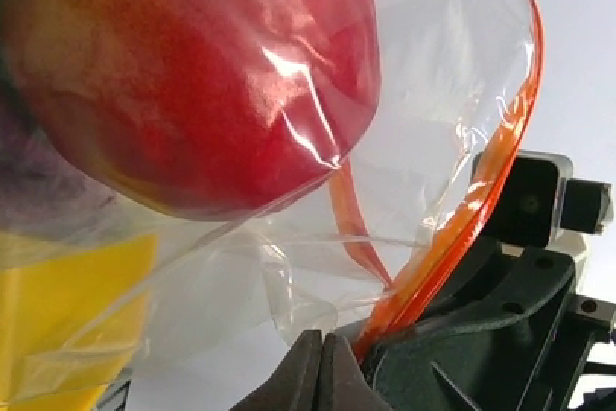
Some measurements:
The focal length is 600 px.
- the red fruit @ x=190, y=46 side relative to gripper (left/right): left
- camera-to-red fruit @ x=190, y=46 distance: 3.6 in
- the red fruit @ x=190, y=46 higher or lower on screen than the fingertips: higher
